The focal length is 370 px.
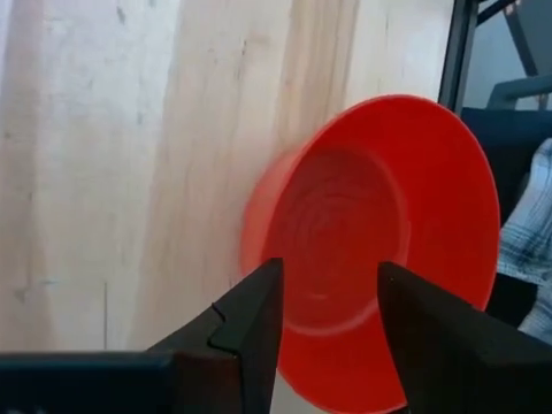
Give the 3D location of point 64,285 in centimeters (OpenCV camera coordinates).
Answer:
(-7.0, 2.6, 12.8)

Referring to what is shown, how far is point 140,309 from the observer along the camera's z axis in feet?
0.459

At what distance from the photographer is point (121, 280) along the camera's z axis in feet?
0.446

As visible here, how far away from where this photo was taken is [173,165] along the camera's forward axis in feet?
0.463

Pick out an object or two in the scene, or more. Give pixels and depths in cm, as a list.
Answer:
- red bowl [380,248]: 19.1 cm

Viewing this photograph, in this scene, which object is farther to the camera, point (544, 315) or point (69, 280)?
point (544, 315)

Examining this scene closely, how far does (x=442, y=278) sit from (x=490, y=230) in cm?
3.3

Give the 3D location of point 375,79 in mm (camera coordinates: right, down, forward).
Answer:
(50, -64, 184)

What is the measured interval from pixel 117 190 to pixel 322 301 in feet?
0.340

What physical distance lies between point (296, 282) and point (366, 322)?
0.145ft

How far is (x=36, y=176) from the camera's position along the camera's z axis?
4.78 inches

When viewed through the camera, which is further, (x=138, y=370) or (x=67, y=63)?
(x=67, y=63)

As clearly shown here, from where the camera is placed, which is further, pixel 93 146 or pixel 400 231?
pixel 400 231

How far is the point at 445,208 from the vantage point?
178 mm

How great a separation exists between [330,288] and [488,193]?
0.085 m

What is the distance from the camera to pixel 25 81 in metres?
0.118

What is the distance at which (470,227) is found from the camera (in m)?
0.171

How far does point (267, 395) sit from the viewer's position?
0.084 meters
